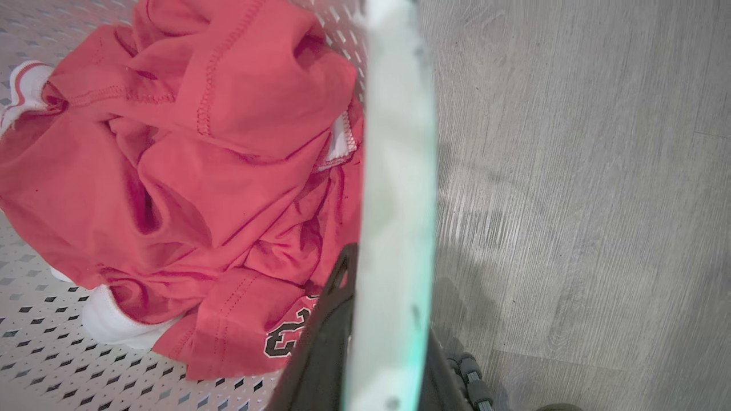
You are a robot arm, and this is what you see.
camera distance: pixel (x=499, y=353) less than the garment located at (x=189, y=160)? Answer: no
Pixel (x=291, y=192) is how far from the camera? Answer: Maybe 14.4 cm.
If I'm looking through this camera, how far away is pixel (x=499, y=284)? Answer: Estimated at 35.5 cm.
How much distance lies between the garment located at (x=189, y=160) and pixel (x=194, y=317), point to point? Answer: The distance is about 9.6 cm.
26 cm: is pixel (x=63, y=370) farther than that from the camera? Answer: no
